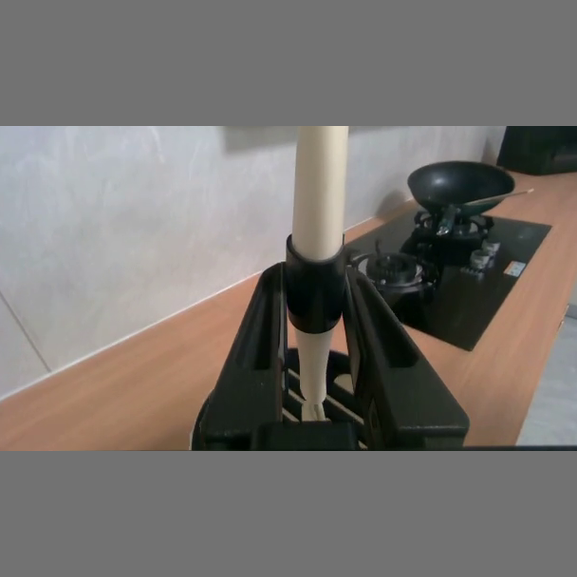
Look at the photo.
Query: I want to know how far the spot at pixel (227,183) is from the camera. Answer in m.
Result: 0.600
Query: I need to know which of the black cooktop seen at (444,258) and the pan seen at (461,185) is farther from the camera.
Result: pan
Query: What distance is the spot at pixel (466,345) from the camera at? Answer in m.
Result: 0.479
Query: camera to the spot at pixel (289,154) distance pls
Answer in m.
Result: 0.689
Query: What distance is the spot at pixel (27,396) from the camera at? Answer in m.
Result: 0.430
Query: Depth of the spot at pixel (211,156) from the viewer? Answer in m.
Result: 0.554
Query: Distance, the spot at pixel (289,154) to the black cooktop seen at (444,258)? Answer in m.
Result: 0.416
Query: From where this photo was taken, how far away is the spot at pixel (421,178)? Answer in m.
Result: 0.830
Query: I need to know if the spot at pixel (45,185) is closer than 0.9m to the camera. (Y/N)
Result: Y.
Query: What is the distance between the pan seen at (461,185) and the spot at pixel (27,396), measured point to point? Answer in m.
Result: 1.027
